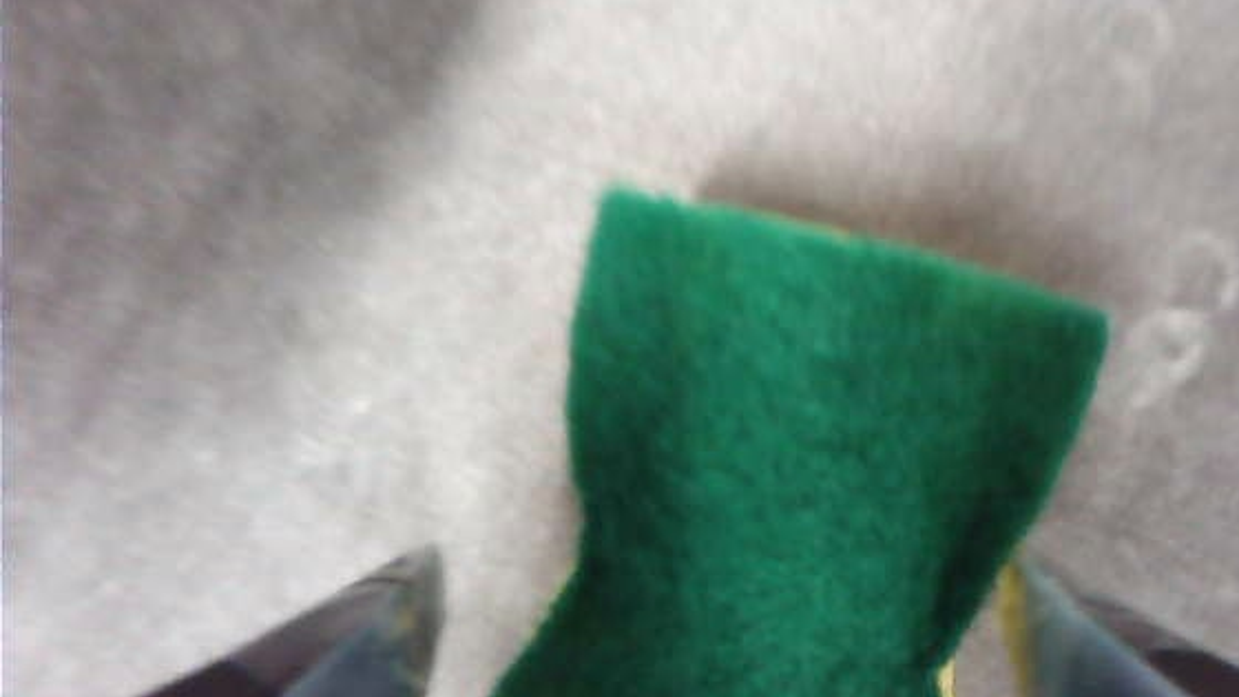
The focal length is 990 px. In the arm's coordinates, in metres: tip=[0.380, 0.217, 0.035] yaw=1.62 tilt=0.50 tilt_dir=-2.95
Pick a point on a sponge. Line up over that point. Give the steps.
Sponge: pixel (824, 423)
Spot straight below the gripper: (724, 570)
Gap right in the picture ≈ 0.013 m
Gap up in the picture ≈ 0.018 m
Picture right, in the arm's axes = (cos(yaw), sin(yaw)) = (cos(1.62), sin(1.62)) = (-0.049, 0.999)
Picture up, in the arm's axes = (-sin(yaw), cos(yaw)) = (-0.999, -0.049)
Move = gap right × picture right + gap up × picture up = 0.013 × (-0.049, 0.999) + 0.018 × (-0.999, -0.049) = (-0.019, 0.012) m
Goal = tip + move = (0.380, 0.217) + (-0.019, 0.012) = (0.361, 0.229) m
Distance to move = √((-0.019)² + 0.012²) = 0.022 m
Lined up before moving (within 0.02 m)? 0.022 ≥ 0.02, so no
